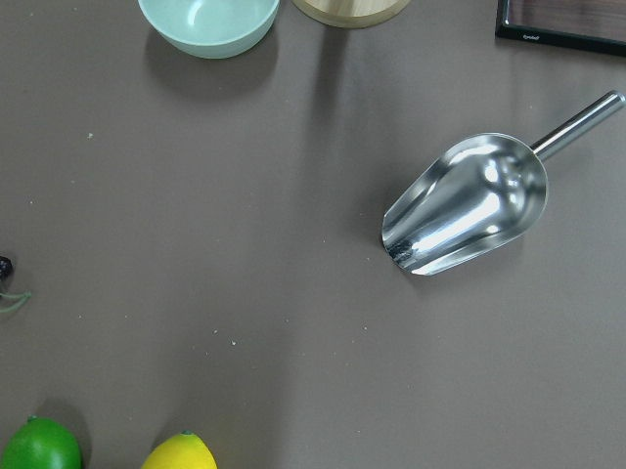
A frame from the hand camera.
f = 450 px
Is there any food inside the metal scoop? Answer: no, it's empty
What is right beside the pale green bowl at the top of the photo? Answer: a round wooden object
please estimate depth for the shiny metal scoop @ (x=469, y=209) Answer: 40.2 cm
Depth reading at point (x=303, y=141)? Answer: 44.1 cm
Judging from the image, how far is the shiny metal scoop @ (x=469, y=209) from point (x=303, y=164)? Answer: 15.9 cm
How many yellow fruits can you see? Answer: one
